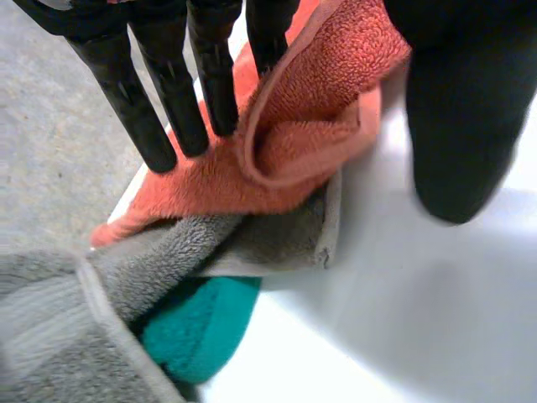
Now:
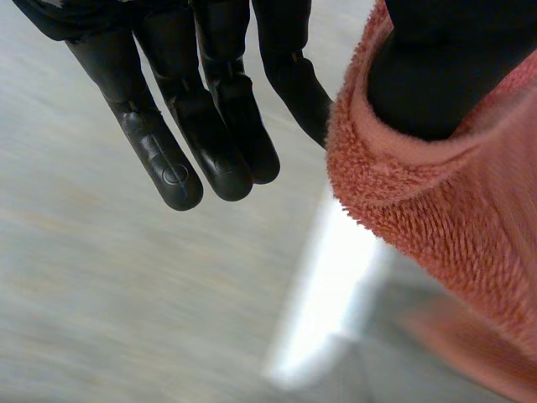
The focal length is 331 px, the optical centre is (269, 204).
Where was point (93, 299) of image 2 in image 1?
out of view
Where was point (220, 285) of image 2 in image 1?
out of view
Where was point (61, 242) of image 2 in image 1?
out of view
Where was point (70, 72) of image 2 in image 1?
out of view
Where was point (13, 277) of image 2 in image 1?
out of view
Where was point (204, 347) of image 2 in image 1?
out of view
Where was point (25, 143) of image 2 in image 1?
out of view
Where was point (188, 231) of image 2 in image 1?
out of view
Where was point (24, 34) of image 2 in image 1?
out of view
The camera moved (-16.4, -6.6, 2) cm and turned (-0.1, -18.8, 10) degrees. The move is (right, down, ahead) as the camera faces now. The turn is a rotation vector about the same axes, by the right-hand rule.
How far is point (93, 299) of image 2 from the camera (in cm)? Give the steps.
Match in image 1: out of view, so can't triangulate
Estimated depth ~ 51.3 cm
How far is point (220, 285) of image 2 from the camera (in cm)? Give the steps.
Match in image 1: out of view, so can't triangulate
Estimated depth ~ 56.8 cm
